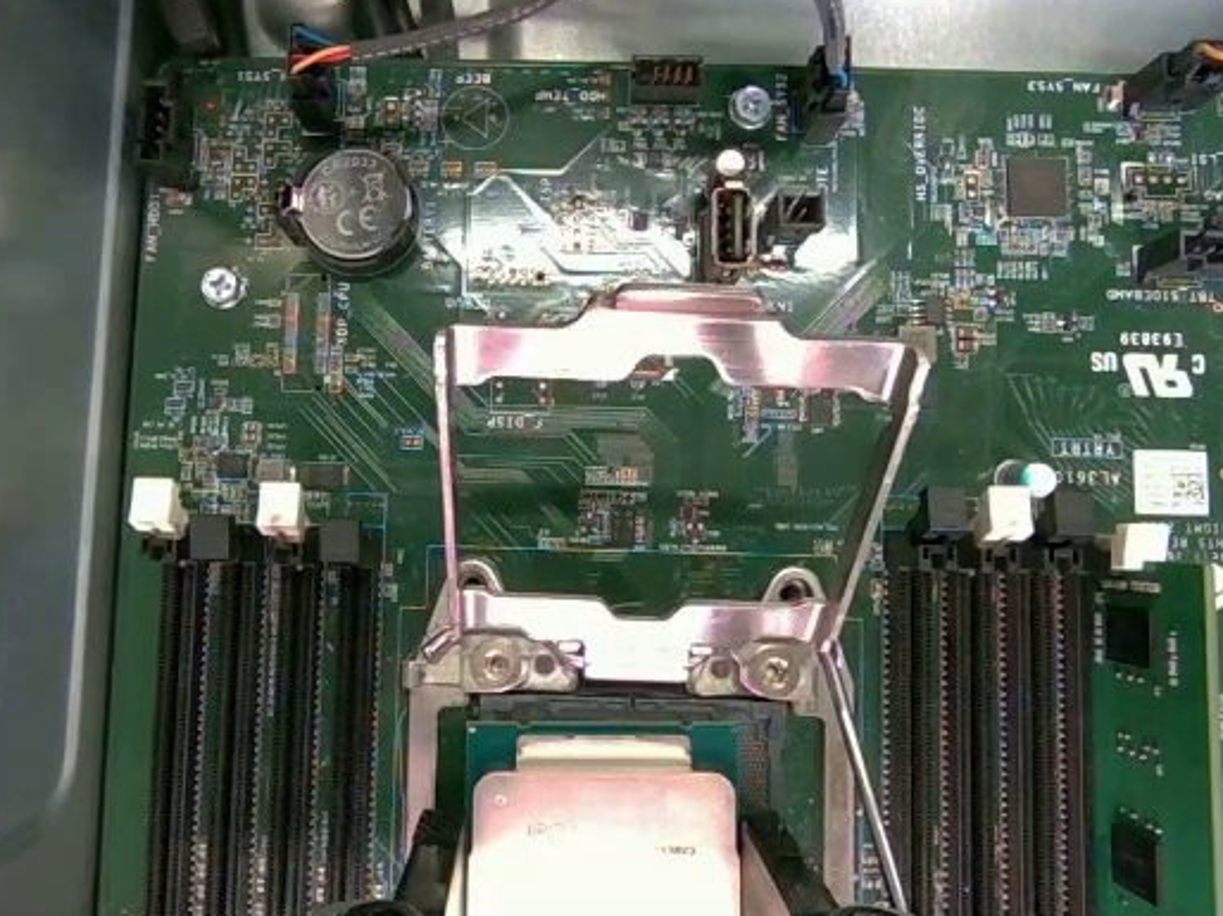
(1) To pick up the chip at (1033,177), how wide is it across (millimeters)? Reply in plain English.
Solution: The breadth of the chip at (1033,177) is about 11 mm.
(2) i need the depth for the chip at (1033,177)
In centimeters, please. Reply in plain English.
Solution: The z-distance from the camera to the chip at (1033,177) is 17.0 cm.
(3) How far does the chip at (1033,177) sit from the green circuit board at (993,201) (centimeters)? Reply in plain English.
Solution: The direct distance between the green circuit board at (993,201) and the chip at (1033,177) works out to 0.9 cm.
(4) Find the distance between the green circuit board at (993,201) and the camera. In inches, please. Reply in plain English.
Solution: The distance from the camera to the green circuit board at (993,201) is 6.7 in.
